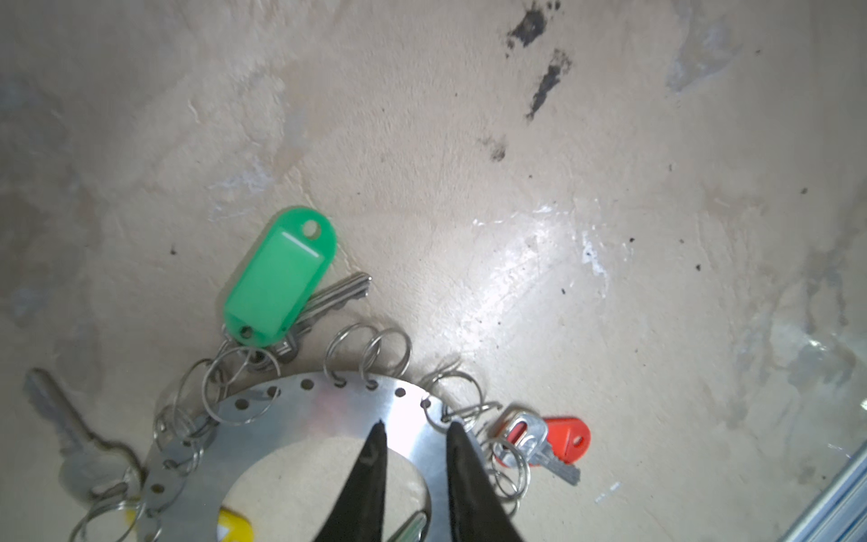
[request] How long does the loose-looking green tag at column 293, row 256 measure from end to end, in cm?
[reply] around 5.1cm
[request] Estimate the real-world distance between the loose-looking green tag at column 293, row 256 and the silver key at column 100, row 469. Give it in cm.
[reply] around 10.3cm
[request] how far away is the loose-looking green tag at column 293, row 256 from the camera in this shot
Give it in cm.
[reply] around 10.3cm
